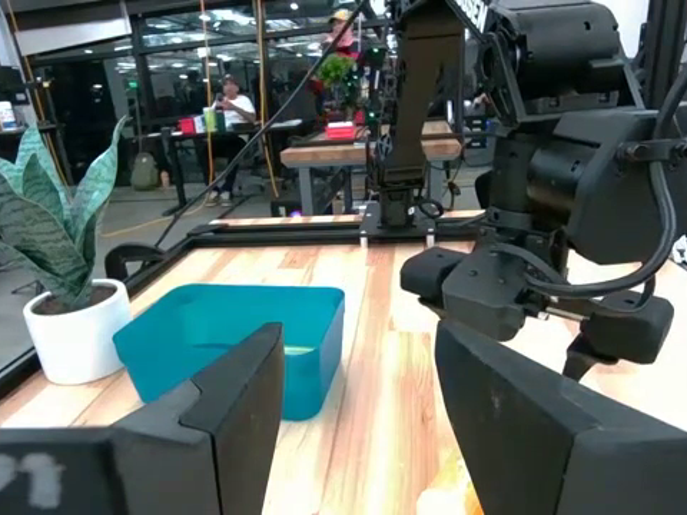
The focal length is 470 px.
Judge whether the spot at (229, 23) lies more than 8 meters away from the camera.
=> No
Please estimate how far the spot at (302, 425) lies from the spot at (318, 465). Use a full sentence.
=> A string stretched from the spot at (302, 425) to the spot at (318, 465) would measure 0.04 meters.
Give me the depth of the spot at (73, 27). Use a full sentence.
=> Seen from the camera, the spot at (73, 27) lies at a depth of 4.16 meters.
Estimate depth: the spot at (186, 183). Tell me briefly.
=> The camera depth at the spot at (186, 183) is 4.30 meters.
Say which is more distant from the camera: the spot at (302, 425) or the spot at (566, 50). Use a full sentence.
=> Looking at the spot at (302, 425) and the spot at (566, 50), the one further back is the spot at (302, 425).
